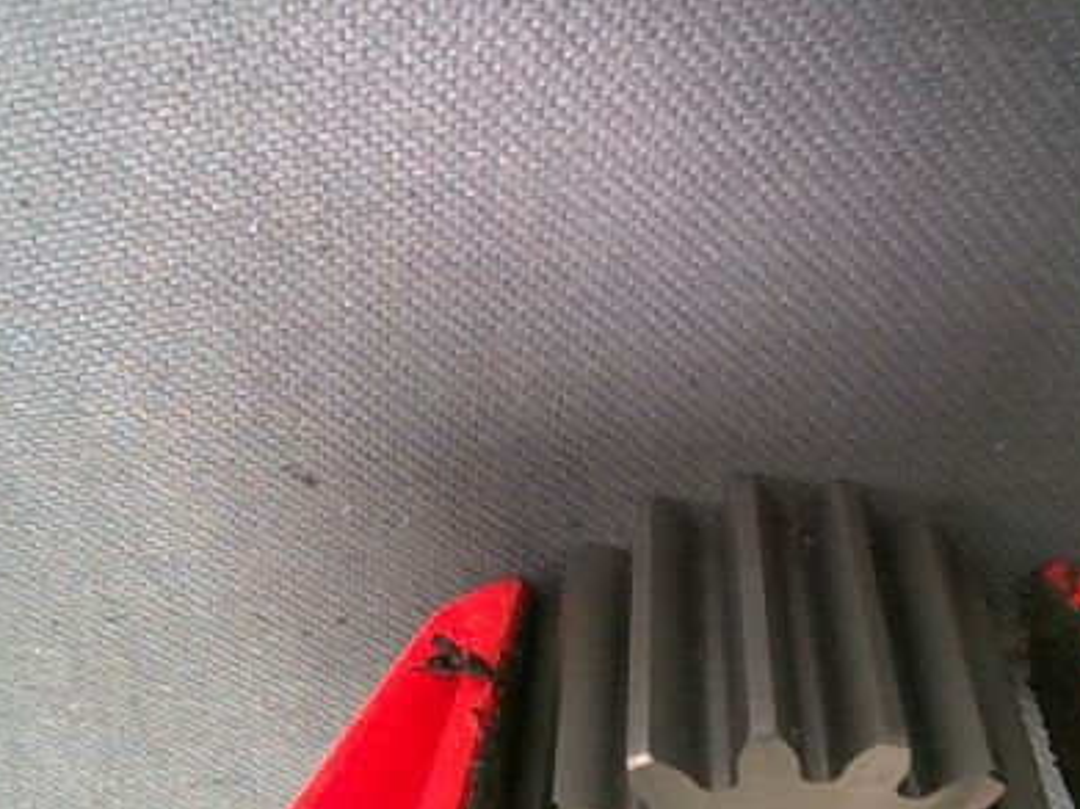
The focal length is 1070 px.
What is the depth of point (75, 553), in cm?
9.0
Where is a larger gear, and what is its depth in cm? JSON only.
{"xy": [783, 796], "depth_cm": 7.2}
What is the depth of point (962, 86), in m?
0.07
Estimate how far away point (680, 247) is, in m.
0.08
